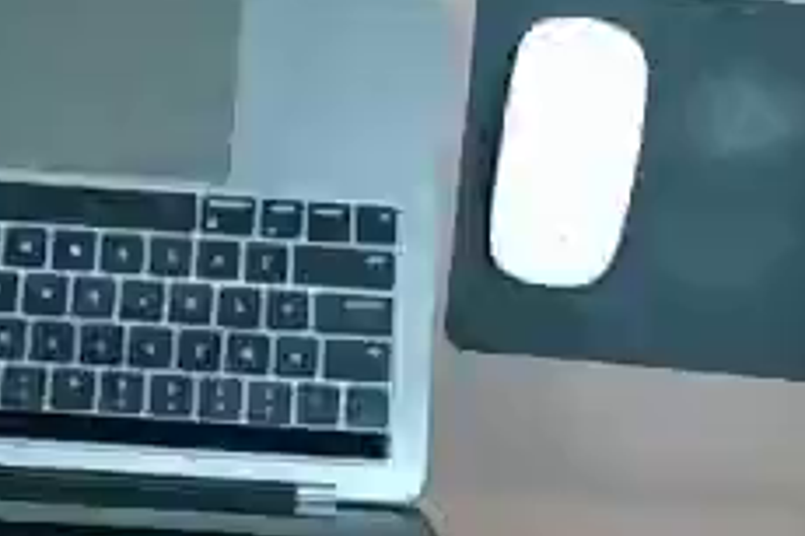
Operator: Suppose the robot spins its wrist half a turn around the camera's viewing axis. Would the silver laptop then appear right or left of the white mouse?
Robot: right
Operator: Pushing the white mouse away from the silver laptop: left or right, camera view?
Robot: right
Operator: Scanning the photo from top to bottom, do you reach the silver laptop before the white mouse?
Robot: no
